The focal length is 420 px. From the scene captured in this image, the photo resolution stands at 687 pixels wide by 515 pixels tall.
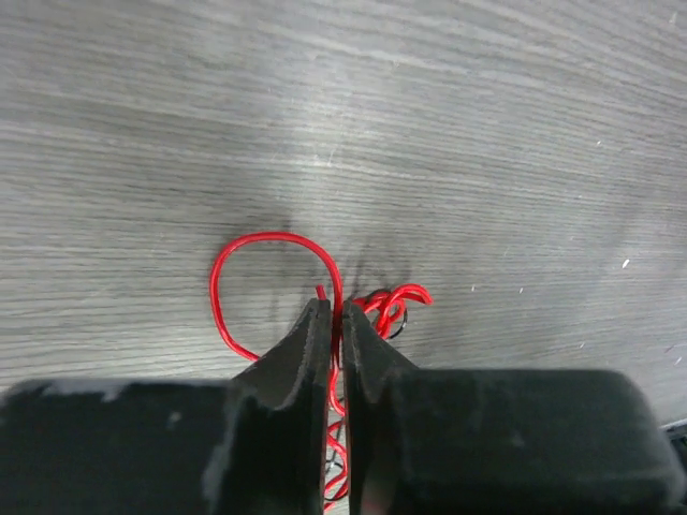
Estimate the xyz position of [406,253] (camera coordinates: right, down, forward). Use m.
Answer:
(0.025, -0.002, 0.173)

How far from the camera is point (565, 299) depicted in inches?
9.38

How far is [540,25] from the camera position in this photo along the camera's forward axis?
0.146 m

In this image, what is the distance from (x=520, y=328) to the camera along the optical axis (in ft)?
0.768

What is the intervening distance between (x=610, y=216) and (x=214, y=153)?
0.199 metres

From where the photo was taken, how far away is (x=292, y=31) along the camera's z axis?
0.116m

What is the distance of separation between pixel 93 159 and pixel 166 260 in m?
0.037

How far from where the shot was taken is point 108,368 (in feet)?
0.476

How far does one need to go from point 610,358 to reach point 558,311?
9.8 centimetres

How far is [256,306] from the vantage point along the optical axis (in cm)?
15.7

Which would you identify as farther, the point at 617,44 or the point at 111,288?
the point at 617,44

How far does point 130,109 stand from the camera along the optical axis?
0.362ft

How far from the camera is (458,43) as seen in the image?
137 mm

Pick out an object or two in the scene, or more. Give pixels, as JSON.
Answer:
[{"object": "red strand", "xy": [274, 235]}]

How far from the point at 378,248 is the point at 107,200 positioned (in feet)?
0.309

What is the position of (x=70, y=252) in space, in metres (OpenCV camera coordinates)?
(-0.080, -0.002, 0.122)

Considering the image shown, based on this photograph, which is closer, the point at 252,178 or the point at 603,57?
the point at 252,178

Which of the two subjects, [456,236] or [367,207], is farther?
[456,236]
